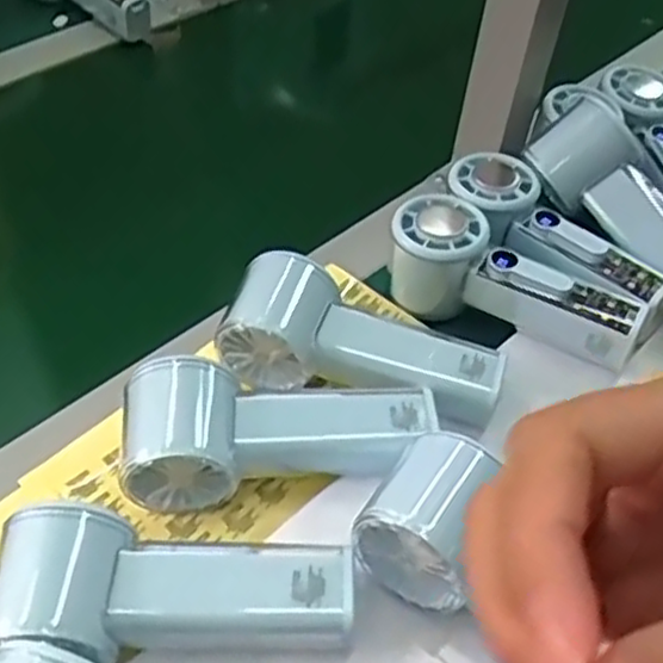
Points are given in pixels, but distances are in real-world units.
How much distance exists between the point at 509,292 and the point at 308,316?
0.403 ft

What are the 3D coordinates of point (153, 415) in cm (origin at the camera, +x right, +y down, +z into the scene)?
(-8.5, 4.0, 38.4)

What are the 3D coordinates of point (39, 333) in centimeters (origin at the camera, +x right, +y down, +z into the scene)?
(-42.0, 0.2, 116.3)

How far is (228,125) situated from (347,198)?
0.180m

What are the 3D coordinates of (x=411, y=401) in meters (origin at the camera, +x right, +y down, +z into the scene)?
(0.040, 0.035, 0.406)

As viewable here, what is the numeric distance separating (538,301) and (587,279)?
0.106 feet

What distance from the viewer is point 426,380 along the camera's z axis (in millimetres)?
424

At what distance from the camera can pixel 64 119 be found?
1.011 metres

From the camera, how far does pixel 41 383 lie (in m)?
1.173

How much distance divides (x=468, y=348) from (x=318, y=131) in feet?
2.057

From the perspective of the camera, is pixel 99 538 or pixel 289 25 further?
pixel 289 25

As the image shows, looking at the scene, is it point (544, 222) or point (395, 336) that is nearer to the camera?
point (395, 336)

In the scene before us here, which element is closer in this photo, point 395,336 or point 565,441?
point 565,441

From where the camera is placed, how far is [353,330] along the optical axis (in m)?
0.438

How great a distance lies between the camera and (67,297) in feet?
3.768

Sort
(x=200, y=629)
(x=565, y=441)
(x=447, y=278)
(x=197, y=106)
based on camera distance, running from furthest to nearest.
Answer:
(x=197, y=106) → (x=447, y=278) → (x=200, y=629) → (x=565, y=441)

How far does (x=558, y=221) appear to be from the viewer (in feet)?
1.617

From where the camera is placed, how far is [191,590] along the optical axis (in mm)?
339

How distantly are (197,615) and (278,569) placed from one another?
3.8 centimetres

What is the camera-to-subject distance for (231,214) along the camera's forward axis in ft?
3.552

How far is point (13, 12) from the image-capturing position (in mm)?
705

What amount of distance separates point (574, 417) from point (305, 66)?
2.771 feet

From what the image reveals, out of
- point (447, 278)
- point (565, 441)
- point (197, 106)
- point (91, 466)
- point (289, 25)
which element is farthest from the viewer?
point (197, 106)
